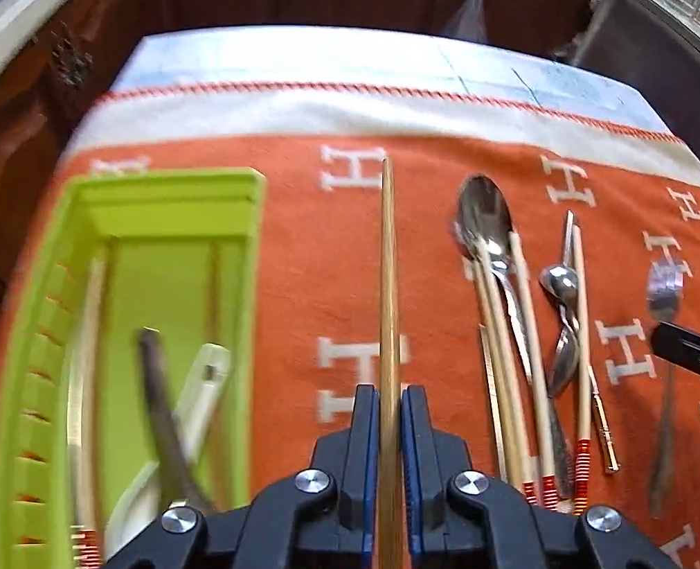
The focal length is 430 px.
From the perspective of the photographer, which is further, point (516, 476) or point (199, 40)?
point (199, 40)

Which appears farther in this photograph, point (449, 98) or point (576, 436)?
point (449, 98)

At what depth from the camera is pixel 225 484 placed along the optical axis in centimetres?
17.6

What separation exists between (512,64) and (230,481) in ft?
1.647

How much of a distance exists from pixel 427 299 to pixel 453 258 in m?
0.037

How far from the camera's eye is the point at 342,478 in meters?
0.086

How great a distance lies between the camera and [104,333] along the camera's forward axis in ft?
0.683

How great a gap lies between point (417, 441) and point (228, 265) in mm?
173

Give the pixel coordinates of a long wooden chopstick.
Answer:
(387, 309)

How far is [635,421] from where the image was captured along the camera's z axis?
8.27 inches

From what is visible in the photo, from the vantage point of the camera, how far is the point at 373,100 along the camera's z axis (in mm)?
340

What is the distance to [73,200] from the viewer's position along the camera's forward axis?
0.674 ft

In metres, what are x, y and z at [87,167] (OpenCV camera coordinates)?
(-0.201, -0.089, 0.272)

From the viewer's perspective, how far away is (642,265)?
10.97 inches

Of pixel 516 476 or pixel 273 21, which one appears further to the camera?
pixel 273 21

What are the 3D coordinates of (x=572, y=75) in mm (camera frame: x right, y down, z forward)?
(286, -276, 456)

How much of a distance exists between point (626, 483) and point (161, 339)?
27.3 centimetres

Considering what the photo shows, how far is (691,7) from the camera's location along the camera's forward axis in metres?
0.600
